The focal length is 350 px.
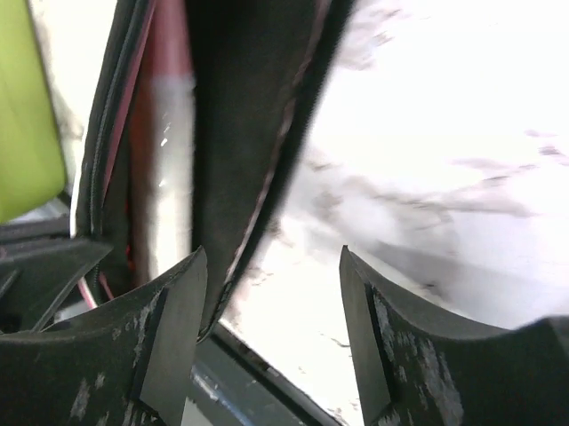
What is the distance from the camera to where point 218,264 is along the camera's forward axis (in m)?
0.208

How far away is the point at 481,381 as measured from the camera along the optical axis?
4.8cm

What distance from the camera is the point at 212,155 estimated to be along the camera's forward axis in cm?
17.7

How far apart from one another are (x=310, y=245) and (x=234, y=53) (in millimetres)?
99

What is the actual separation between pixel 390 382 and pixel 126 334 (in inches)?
2.36

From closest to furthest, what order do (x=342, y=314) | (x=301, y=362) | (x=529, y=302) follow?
(x=529, y=302), (x=342, y=314), (x=301, y=362)

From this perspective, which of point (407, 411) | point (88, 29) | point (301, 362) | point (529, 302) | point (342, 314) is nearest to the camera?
point (407, 411)

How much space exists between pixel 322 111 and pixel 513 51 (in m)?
0.071

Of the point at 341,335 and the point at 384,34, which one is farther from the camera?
the point at 341,335

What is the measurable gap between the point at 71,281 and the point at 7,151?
0.267 m

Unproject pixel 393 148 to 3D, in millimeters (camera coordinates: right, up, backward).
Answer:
(41, 26, -135)

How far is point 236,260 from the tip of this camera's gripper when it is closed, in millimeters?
64

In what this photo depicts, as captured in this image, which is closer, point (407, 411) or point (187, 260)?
point (407, 411)

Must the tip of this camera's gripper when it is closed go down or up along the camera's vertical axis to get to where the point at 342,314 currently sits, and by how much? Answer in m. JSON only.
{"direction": "down", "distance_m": 0.033}

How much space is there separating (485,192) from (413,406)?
80 mm

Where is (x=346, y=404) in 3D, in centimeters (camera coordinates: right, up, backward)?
(3.5, -11.3, -20.7)

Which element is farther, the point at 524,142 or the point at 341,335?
the point at 341,335

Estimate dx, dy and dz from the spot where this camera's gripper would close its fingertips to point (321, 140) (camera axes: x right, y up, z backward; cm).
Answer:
(2.1, 5.3, -0.7)

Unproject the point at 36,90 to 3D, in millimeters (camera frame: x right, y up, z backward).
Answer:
(-250, 125, -344)

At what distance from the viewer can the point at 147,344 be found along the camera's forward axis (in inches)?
3.37

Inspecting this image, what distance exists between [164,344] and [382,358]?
5.9cm

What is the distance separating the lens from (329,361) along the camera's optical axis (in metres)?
0.203

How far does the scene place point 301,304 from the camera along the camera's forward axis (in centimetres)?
20.3

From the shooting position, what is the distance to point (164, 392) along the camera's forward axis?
0.319 feet

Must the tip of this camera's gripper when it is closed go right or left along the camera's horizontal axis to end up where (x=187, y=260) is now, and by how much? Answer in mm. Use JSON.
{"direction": "left", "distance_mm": 32}

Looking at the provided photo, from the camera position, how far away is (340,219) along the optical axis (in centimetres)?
16.3

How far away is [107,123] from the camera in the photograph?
107mm
